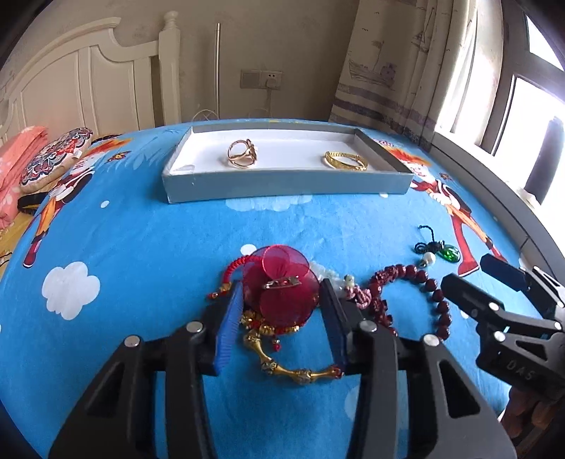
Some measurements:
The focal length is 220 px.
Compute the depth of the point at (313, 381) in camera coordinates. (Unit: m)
Around 0.101 m.
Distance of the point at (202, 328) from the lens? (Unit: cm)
Around 6.7 cm.
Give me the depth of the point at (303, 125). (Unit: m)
Around 0.336 m.
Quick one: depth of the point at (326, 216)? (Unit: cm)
Around 20.8 cm.
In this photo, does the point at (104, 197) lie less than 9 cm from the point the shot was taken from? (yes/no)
No.
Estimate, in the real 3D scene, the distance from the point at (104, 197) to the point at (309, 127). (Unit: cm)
Around 33.1 cm.
